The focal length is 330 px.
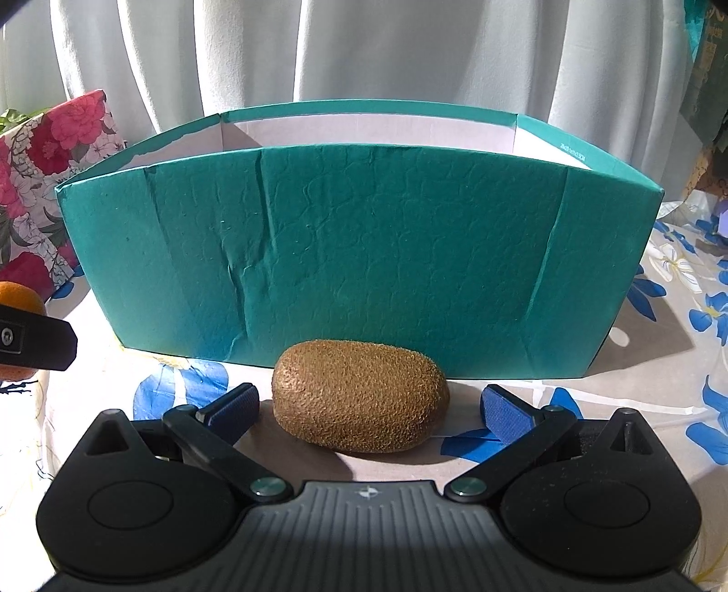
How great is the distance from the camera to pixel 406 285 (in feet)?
0.419

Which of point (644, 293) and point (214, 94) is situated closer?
point (644, 293)

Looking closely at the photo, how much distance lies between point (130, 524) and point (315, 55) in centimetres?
44.0

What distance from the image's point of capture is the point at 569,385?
15.6 cm

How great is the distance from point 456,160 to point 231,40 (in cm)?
40.6

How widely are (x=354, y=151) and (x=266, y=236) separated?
45 mm

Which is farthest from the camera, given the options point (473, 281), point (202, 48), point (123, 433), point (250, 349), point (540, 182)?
point (202, 48)

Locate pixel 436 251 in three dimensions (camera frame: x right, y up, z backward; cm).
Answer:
(2.4, 1.9, -11.8)

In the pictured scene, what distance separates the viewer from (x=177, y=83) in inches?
14.25

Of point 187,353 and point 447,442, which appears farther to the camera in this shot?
point 187,353

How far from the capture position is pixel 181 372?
0.535ft

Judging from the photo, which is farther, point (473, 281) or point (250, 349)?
point (250, 349)

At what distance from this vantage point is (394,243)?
117 mm

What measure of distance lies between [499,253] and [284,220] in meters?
0.078

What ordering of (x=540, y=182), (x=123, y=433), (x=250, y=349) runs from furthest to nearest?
(x=250, y=349) → (x=540, y=182) → (x=123, y=433)

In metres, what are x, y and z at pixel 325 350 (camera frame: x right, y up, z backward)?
(-0.016, -0.017, -0.130)

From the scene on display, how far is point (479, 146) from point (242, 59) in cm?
31.2

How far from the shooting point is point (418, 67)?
0.347m

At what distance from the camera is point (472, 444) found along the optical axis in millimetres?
134

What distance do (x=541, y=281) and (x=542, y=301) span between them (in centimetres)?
1.1

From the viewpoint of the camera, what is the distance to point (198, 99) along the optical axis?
38.6 centimetres

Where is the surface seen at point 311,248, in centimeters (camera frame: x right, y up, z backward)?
(-2.0, 2.1, -12.0)

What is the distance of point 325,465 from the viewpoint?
5.01 inches
